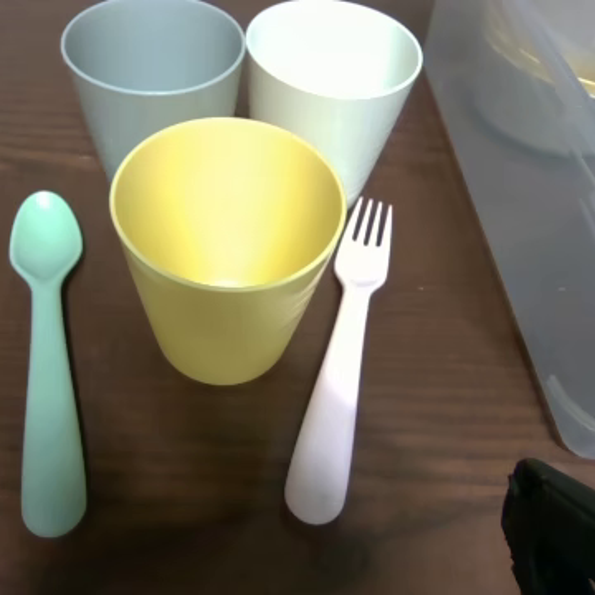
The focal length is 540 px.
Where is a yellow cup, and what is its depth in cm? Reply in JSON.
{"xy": [227, 248], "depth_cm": 23.1}
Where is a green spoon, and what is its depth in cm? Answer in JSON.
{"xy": [48, 362], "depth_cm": 21.7}
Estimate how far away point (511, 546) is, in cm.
9.4
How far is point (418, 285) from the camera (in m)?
0.26
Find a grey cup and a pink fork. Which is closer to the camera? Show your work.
Grey cup: pixel (152, 73), depth ≈ 25.9 cm
Pink fork: pixel (339, 389), depth ≈ 21.9 cm
Comparison: 21.9 < 25.9
Answer: pink fork
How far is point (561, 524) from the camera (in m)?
0.08
